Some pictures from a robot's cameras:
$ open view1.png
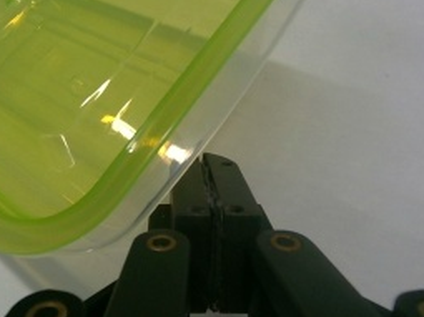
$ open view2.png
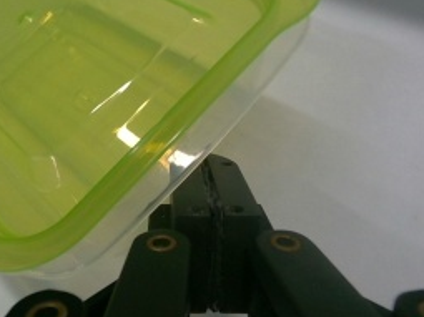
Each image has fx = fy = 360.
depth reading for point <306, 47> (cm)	14.9
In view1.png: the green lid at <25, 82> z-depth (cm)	16.7
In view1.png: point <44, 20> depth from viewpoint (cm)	18.2
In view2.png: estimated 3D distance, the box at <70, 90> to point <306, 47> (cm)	10.6
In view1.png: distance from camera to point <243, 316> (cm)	10.9
